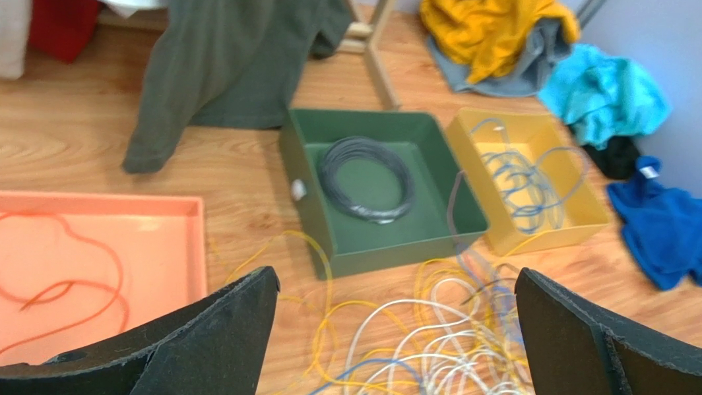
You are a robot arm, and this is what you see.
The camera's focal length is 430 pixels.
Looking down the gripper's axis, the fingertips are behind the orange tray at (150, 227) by 17cm.
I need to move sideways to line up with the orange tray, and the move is 23cm to the left.
